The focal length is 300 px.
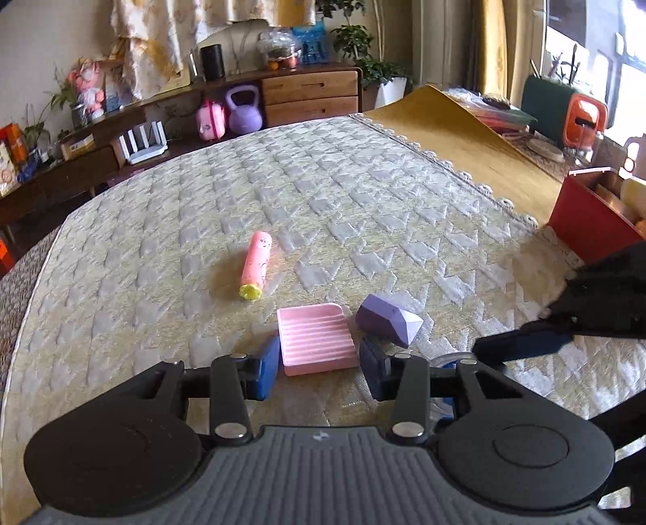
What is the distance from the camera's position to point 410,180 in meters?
0.325

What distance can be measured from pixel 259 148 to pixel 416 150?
0.747 ft

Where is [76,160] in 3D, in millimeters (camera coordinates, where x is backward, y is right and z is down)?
(-1179, -1335, -599)

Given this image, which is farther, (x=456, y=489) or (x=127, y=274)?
(x=127, y=274)

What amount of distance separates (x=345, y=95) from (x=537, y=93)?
3.848 ft

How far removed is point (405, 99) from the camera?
0.518 m

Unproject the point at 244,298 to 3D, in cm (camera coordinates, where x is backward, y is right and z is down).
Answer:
(-20.9, -5.3, 2.1)

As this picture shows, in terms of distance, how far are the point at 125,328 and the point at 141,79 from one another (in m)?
1.707

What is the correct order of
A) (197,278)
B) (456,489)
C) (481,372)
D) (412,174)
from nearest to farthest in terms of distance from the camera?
1. (456,489)
2. (481,372)
3. (197,278)
4. (412,174)

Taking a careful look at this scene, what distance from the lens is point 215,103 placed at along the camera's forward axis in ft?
4.397

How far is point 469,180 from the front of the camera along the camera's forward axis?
32.7 centimetres

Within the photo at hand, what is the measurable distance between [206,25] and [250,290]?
1.683 metres

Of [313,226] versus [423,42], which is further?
[423,42]

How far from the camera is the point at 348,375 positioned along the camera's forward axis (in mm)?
161

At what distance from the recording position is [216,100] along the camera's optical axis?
137.1 centimetres

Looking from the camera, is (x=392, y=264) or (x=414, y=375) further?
(x=392, y=264)

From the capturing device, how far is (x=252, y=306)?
204mm

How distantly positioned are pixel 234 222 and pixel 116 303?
134 mm

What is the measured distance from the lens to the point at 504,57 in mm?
1093

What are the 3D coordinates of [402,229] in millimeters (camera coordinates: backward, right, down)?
(-257, 72, -35)

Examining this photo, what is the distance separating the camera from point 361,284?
213 millimetres

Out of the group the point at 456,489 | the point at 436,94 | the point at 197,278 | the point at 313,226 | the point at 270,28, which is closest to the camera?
the point at 456,489

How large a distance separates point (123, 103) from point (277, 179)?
1.678m
